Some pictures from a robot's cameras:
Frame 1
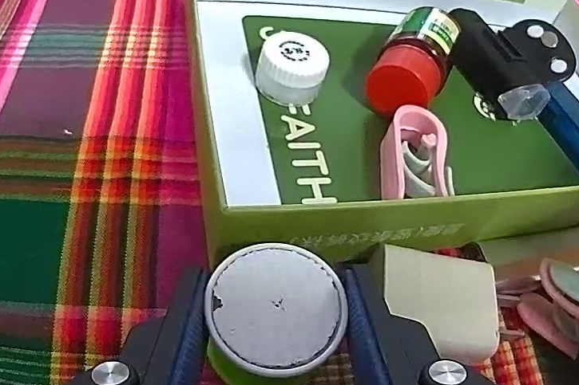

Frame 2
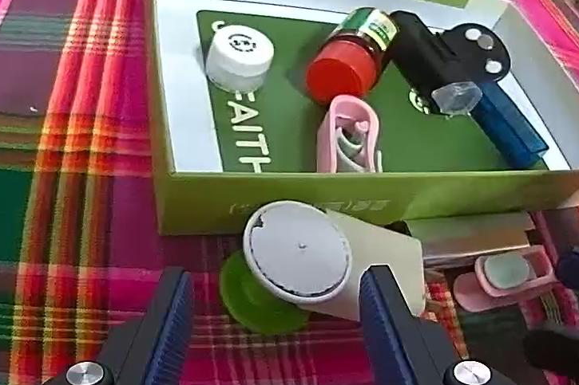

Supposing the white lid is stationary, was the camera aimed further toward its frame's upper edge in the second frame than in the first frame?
Yes.
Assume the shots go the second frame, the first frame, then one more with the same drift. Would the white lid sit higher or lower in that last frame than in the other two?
Higher.
